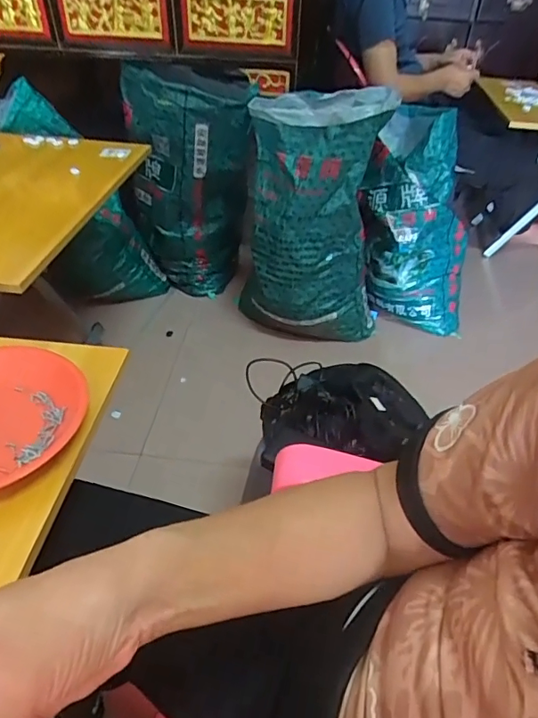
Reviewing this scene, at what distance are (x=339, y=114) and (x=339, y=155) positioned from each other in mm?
75

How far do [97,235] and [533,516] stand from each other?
1.269 m

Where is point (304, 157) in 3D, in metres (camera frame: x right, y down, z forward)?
(0.072, -0.415, 1.025)

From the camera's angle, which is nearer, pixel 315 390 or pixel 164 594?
pixel 164 594

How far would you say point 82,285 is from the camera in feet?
4.425

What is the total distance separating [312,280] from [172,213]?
0.418m

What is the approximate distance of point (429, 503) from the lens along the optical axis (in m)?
0.315

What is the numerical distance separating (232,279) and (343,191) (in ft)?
1.722

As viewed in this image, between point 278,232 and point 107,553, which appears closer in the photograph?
point 107,553

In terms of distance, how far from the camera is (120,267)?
4.526 ft

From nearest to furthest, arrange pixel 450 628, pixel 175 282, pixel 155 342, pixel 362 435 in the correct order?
pixel 450 628
pixel 362 435
pixel 155 342
pixel 175 282

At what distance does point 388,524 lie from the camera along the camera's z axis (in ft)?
1.148

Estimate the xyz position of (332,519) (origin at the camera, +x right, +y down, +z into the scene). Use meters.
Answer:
(0.043, 0.110, 0.340)

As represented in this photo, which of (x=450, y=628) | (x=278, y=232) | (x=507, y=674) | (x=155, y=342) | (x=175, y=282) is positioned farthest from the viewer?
(x=175, y=282)

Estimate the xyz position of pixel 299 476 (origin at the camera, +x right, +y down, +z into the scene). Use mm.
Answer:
(30, 113, 480)

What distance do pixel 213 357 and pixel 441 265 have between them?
633 mm

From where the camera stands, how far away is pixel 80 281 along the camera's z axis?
4.397ft

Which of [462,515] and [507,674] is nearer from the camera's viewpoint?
[507,674]

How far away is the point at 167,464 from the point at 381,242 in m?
0.767

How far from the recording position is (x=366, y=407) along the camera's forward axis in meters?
0.710

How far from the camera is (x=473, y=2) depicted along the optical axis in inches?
56.64

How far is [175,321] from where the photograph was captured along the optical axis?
1.379 m

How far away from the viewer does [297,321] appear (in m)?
1.304
